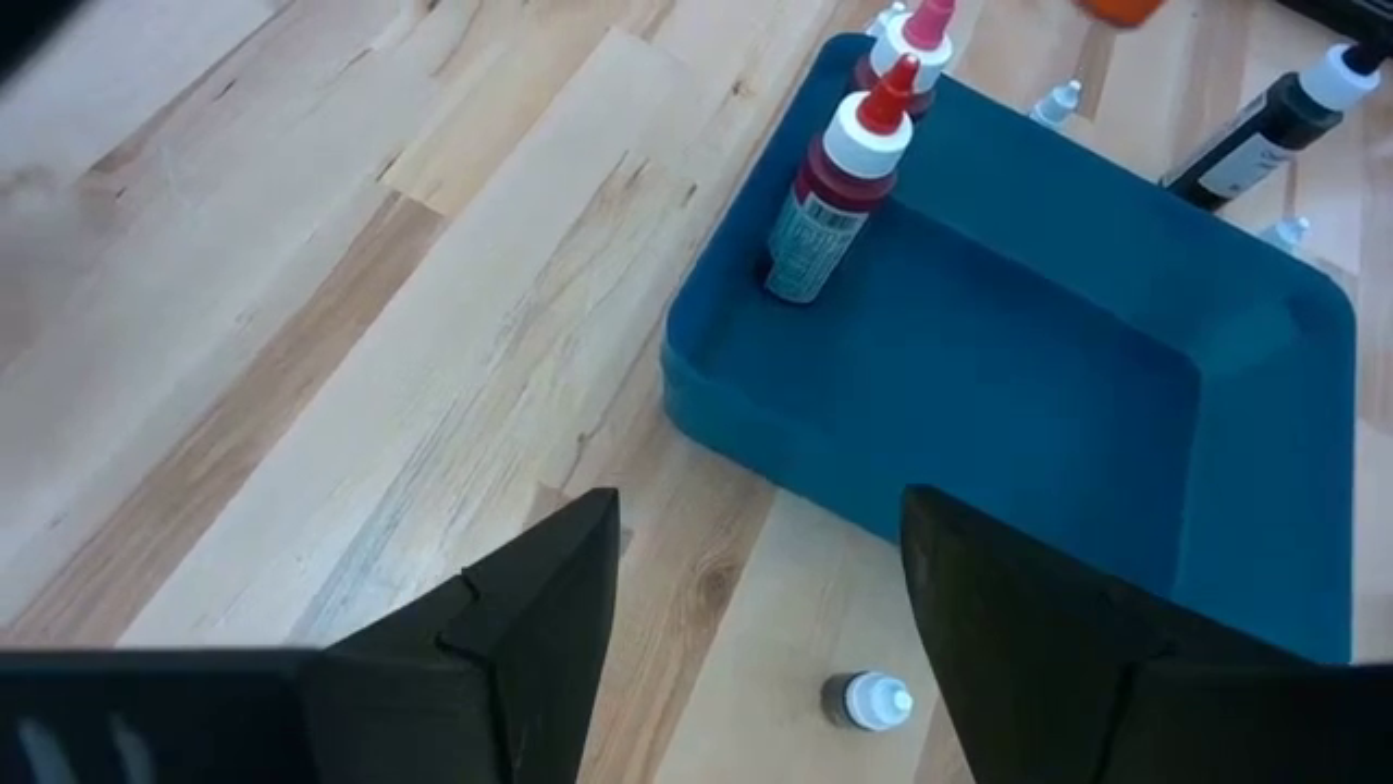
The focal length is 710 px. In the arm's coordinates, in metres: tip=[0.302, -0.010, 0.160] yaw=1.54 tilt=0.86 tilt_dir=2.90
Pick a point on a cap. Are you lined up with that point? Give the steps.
Cap: pixel (878, 693)
Where the gripper would land if it went straight down: (622, 663)
Offset right in the picture ≈ 0.077 m
Offset up in the picture ≈ -0.012 m
Picture right, in the arm's axes = (cos(yaw), sin(yaw)) = (cos(1.54), sin(1.54)) = (0.031, 1.000)
Picture up, in the arm's axes = (-sin(yaw), cos(yaw)) = (-1.000, 0.031)
Move = offset right × picture right + offset up × picture up = 0.077 × (0.031, 1.000) + (-0.012) × (-1.000, 0.031) = (0.014, 0.077) m
Target = tip + move = (0.302, -0.010) + (0.014, 0.077) = (0.316, 0.067) m
Distance to move = √(0.014² + 0.077²) = 0.078 m
Lined up (within 0.02 m)? 0.078 ≥ 0.02, so no
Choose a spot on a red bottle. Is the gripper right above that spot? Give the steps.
Red bottle: pixel (843, 181)
Where the gripper would land if it went straight down: (622, 663)
Offset right in the picture ≈ 0.058 m
Offset up in the picture ≈ 0.153 m
Picture right, in the arm's axes = (cos(yaw), sin(yaw)) = (cos(1.54), sin(1.54)) = (0.031, 1.000)
Picture up, in the arm's axes = (-sin(yaw), cos(yaw)) = (-1.000, 0.031)
Move = offset right × picture right + offset up × picture up = 0.058 × (0.031, 1.000) + 0.153 × (-1.000, 0.031) = (-0.151, 0.063) m
Target = tip + move = (0.302, -0.010) + (-0.151, 0.063) = (0.151, 0.053) m
Distance to move = √((-0.151)² + 0.063²) = 0.164 m
Lined up (within 0.02 m)? 0.164 ≥ 0.02, so no
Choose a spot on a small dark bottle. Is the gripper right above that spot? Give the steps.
Small dark bottle: pixel (1309, 99)
Where the gripper would land if it went straight down: (622, 663)
Offset right in the picture ≈ 0.299 m
Offset up in the picture ≈ 0.247 m
Picture right, in the arm's axes = (cos(yaw), sin(yaw)) = (cos(1.54), sin(1.54)) = (0.031, 1.000)
Picture up, in the arm's axes = (-sin(yaw), cos(yaw)) = (-1.000, 0.031)
Move = offset right × picture right + offset up × picture up = 0.299 × (0.031, 1.000) + 0.247 × (-1.000, 0.031) = (-0.238, 0.307) m
Target = tip + move = (0.302, -0.010) + (-0.238, 0.307) = (0.064, 0.297) m
Distance to move = √((-0.238)² + 0.307²) = 0.388 m
Lined up (within 0.02 m)? 0.388 ≥ 0.02, so no
